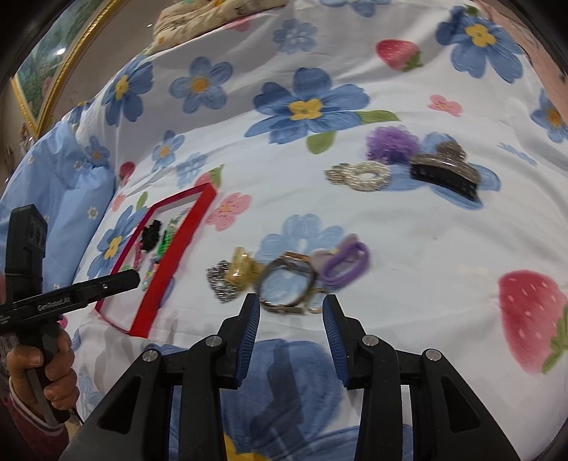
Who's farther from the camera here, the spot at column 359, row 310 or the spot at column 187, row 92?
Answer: The spot at column 187, row 92.
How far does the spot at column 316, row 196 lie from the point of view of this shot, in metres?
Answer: 0.265m.
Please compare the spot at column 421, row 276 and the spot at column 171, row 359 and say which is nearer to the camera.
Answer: The spot at column 171, row 359.
